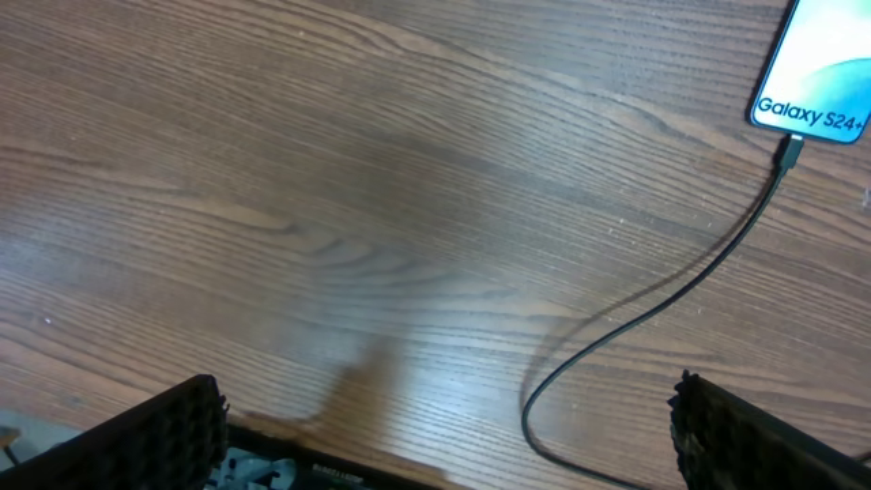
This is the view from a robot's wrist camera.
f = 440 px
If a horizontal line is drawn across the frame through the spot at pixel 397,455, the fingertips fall above it.
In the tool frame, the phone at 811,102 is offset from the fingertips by 25.5 centimeters right, 2.9 centimeters up and 24.1 centimeters forward.
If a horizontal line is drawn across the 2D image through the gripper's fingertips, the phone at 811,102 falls above it.
